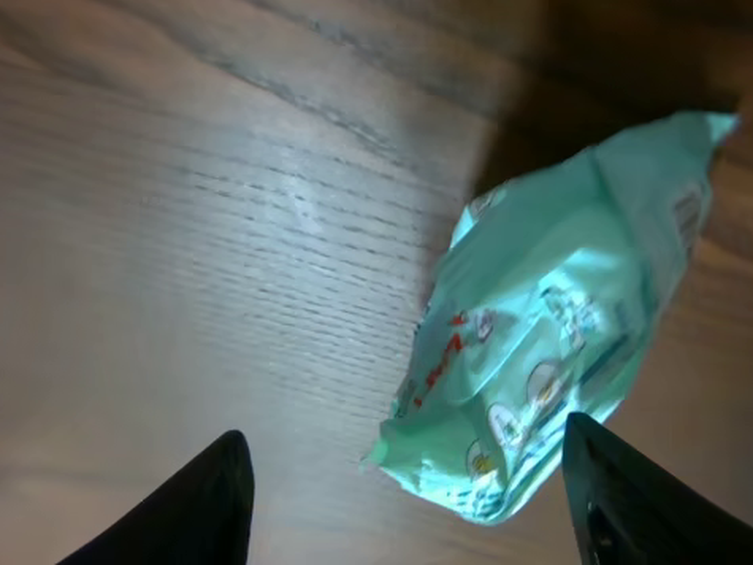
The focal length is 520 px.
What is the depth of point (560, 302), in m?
0.11
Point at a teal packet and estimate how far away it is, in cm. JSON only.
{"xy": [563, 262], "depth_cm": 10.7}
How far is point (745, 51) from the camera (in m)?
0.11
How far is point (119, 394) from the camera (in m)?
0.21
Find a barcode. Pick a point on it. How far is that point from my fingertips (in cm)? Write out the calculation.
Where the fingertips would meet: at (390, 466), depth ≈ 9.5 cm
Barcode: at (687, 207), depth ≈ 11.0 cm
Forward = object depth - fingertip depth = 11.0 - 9.5 = 1.5 cm
Right of the fingertips ≈ 6.4 cm
Down from the fingertips ≈ -5.0 cm
Straight-line distance = √(forward² + right² + down²) = √(1.5² + 6.4² + (-5.0)²) = 8.3 cm
